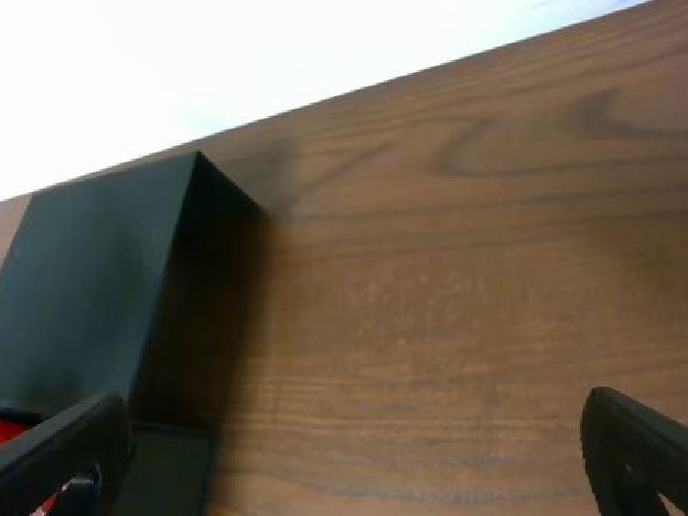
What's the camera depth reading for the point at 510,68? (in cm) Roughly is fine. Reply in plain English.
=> Close to 33 cm.
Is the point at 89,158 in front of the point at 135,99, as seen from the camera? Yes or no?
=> No.
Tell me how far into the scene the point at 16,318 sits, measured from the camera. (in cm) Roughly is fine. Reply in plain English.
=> Somewhere near 35 cm.
